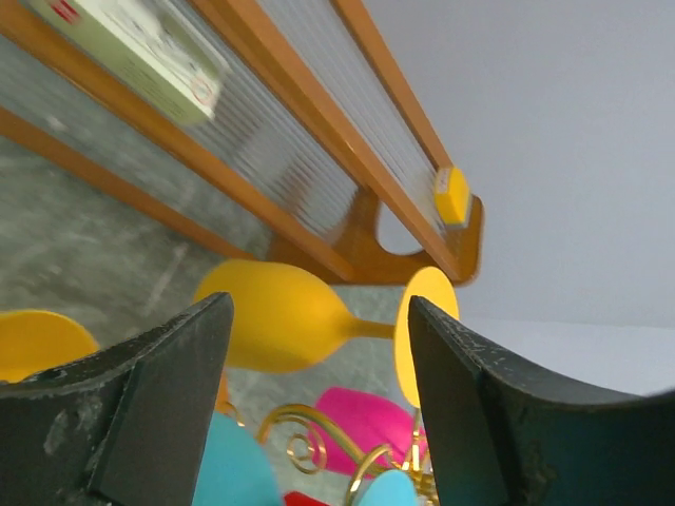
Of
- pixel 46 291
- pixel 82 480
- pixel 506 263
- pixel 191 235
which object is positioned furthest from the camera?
pixel 506 263

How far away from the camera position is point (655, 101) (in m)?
0.485

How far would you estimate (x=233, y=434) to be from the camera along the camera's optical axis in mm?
238

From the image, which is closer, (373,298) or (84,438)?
(84,438)

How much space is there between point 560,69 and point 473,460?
0.542m

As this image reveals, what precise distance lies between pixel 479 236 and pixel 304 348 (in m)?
0.261

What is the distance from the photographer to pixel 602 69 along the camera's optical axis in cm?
47.6

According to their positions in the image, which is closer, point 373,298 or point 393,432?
point 393,432

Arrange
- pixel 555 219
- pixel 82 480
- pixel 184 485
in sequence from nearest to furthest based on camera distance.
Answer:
pixel 82 480 → pixel 184 485 → pixel 555 219

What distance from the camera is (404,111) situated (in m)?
0.336

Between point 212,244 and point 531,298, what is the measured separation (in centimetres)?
66.9

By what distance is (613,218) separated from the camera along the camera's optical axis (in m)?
0.639

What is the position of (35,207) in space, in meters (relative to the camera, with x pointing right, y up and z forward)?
(-0.271, 0.044, 0.367)

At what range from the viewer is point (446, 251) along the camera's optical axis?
402mm

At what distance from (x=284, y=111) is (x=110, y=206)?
205mm

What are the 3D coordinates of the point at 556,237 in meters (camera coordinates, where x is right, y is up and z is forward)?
(0.380, 0.031, 0.708)

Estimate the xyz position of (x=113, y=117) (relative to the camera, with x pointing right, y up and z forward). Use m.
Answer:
(-0.234, 0.145, 0.428)

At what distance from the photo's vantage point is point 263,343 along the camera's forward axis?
0.268 meters

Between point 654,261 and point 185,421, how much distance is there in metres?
0.804

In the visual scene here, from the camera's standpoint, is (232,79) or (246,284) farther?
(232,79)

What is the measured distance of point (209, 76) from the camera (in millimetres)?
297

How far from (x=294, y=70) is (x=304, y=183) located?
0.295m

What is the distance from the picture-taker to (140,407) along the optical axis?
8.1cm
